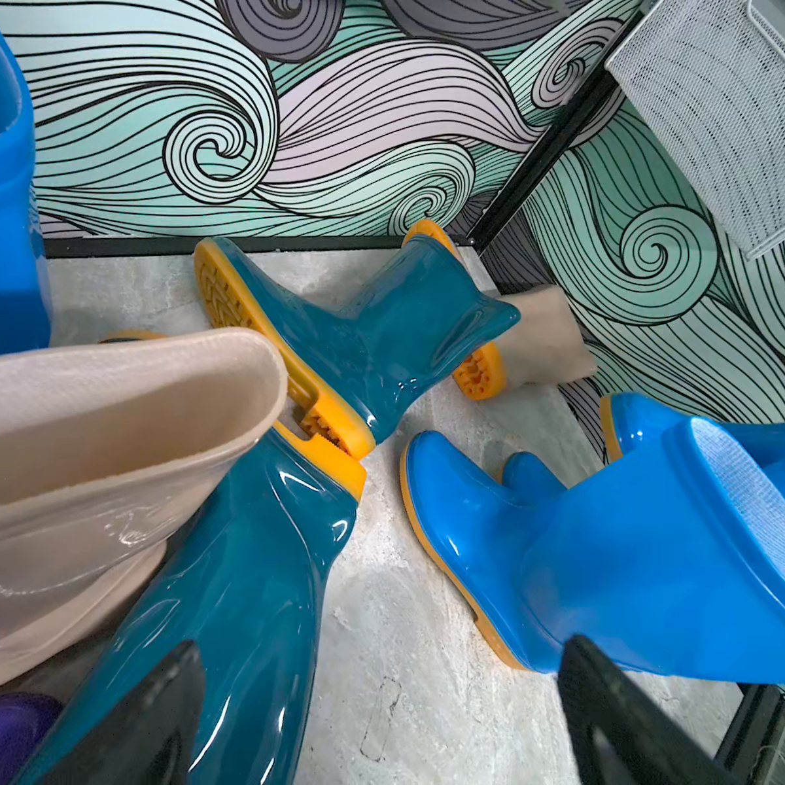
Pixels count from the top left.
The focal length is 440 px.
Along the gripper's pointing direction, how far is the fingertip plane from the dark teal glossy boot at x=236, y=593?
142 millimeters forward.
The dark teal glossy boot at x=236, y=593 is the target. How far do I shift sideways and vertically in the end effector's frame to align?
It's 96 millimeters to the left and 147 millimeters down.
